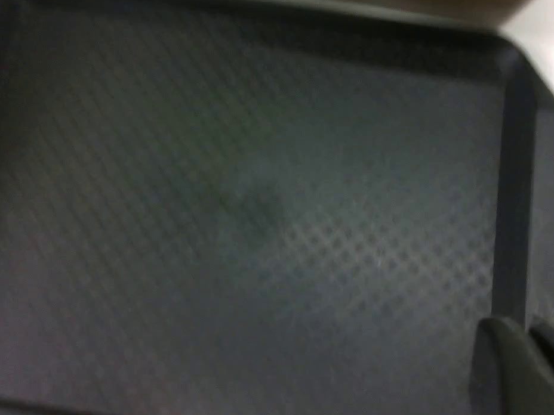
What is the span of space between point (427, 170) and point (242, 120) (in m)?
0.133

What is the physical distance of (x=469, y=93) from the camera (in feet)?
1.258

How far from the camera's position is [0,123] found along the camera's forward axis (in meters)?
0.384

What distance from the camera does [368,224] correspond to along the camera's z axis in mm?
356

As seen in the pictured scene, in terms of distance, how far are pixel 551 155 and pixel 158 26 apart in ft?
0.946

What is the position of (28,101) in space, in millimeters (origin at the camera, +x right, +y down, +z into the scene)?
(-168, -72, 388)

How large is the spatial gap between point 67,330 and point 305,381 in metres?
0.147

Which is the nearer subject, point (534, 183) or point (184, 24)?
point (534, 183)

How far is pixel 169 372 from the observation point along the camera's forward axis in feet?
1.088

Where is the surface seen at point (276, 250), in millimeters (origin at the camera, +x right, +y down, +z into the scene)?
(0, 28, 353)

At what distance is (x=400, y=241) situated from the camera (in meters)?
0.352

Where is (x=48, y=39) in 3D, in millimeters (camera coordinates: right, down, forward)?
(-160, -119, 403)

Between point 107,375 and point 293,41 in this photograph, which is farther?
point 293,41

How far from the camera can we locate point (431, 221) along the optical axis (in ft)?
1.165

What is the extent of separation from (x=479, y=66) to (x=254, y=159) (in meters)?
0.180

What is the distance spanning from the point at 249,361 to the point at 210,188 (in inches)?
4.55

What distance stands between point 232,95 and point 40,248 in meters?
0.160

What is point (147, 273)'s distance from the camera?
0.350m

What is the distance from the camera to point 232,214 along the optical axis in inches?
14.21

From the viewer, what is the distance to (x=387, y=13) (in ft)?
1.313
